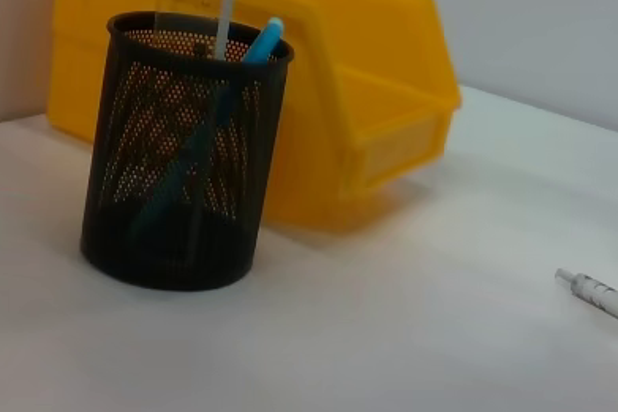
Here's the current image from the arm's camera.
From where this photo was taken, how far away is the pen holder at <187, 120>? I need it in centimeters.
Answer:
about 39.6 cm
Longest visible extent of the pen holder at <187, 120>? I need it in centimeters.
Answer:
about 12.4 cm
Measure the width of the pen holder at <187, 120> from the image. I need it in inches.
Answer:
about 3.0 in
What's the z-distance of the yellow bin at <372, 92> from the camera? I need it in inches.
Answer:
about 23.3 in
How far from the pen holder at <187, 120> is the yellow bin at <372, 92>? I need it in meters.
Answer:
about 0.212 m
